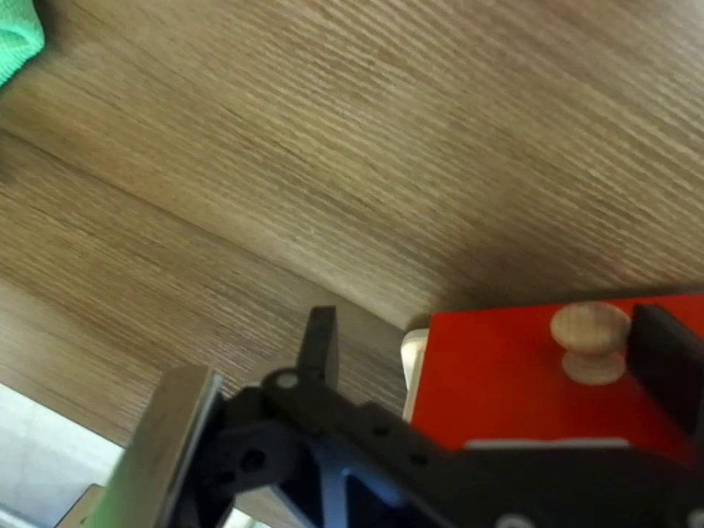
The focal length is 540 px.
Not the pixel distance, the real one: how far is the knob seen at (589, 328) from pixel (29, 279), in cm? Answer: 27 centimeters
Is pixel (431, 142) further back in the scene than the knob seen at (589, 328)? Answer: Yes
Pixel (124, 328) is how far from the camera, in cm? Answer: 29 centimeters
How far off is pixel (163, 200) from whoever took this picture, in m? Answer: 0.25 meters
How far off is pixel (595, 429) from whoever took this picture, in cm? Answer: 15 centimeters
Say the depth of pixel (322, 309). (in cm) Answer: 15 centimeters
